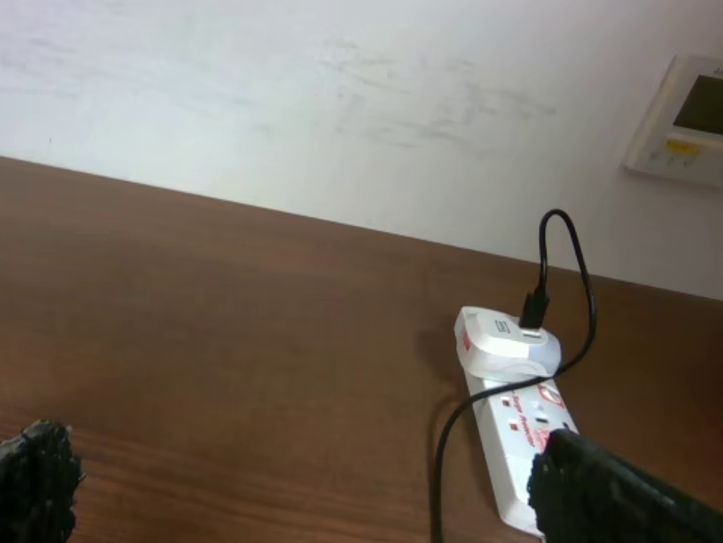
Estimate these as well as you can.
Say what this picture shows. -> A white power strip with a plugged-in adapter and a black cable sits on a brown wooden surface against a white wall.
How much distance separates the camera from the small wall panel near column 716, row 116? I need it in inches. -> About 22.1in from the camera.
I want to know how far the spot at column 207, row 267 is from the camera. I need it in inches. -> Close to 18.3in.
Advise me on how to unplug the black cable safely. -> Grip the connector, not the cord.
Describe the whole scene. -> A brown wood-grain surface runs along a scuffed white wall, with a white panel with a dark screen mounted at the upper right. On the right side of the surface is a white power strip holding a white adapter, from which a black cable loops up and then down toward the bottom edge. Dark gripper fingers show in the two lower corners, and much of the surface is bare.
distance from camera to the white wall near column 283, row 91? I need it in inches. -> Depth: 21.6in.
